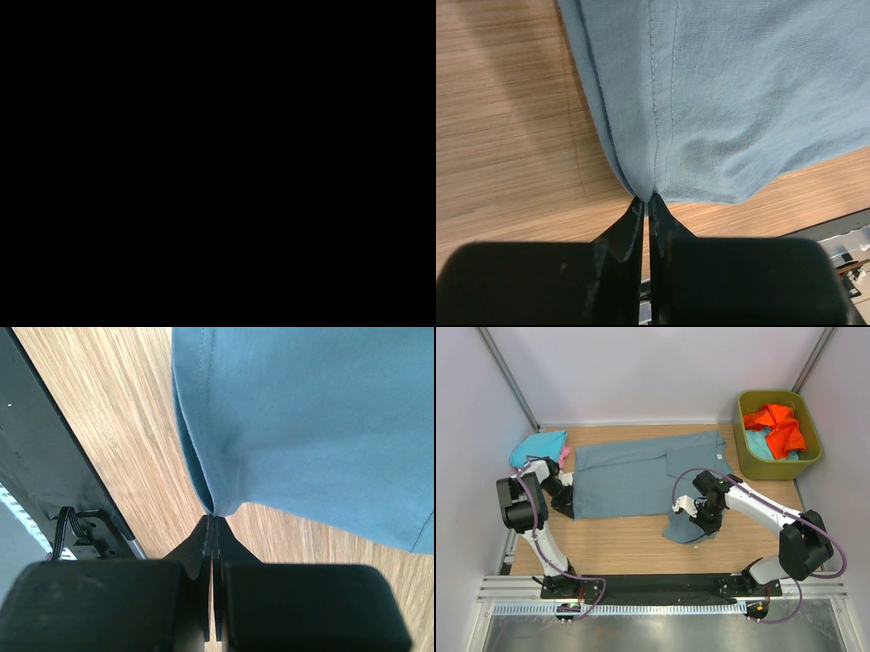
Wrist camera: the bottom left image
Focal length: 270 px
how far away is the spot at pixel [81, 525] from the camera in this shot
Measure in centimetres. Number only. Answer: 27.0
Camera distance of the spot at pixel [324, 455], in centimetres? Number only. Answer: 18.2
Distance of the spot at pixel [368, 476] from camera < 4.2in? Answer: no
